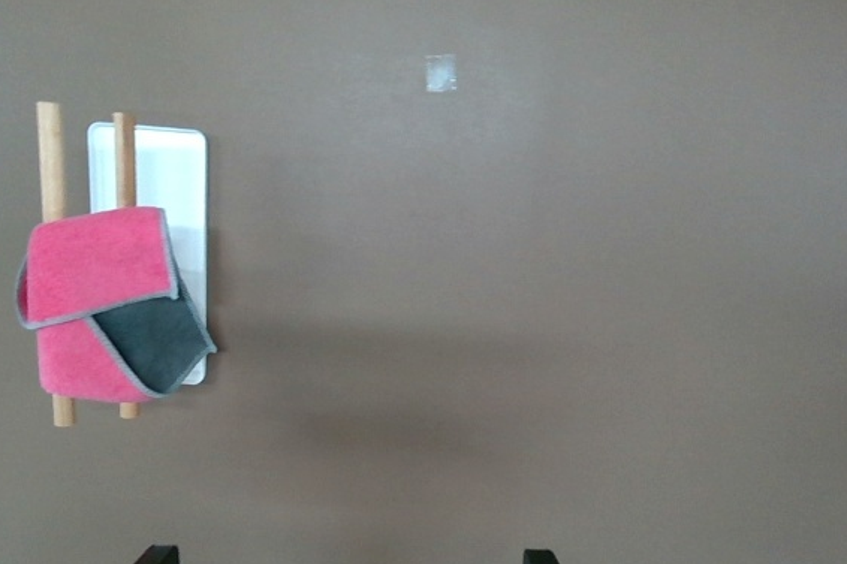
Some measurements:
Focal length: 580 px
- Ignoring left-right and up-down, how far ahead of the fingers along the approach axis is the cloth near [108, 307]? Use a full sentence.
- Moving straight along its axis, the tool tip reaches the level of the cloth near [108, 307] after 0.281 m.
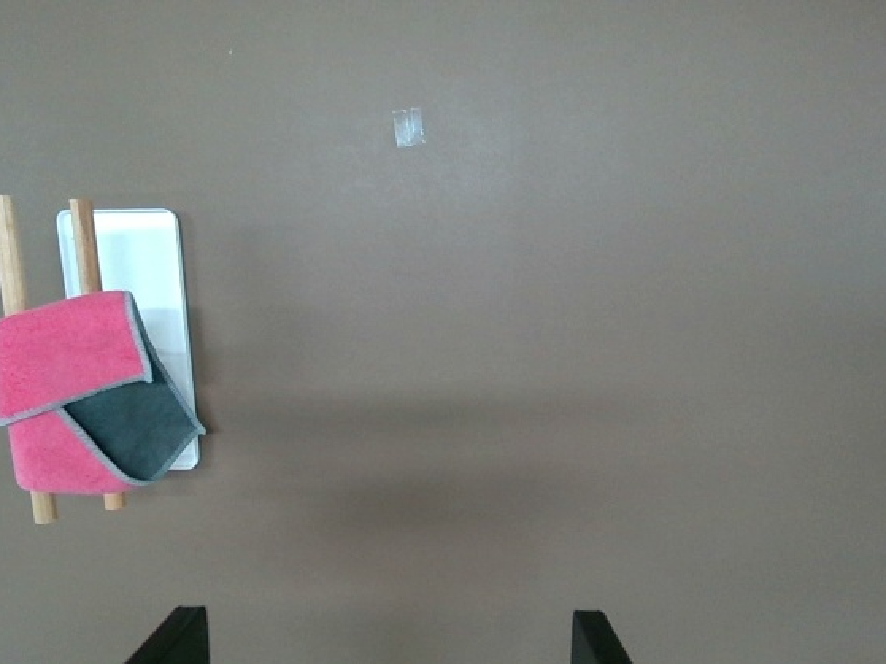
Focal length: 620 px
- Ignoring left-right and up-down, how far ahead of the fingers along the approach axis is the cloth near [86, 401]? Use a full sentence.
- Moving straight along its axis, the tool tip reaches the level of the cloth near [86, 401] after 0.298 m.
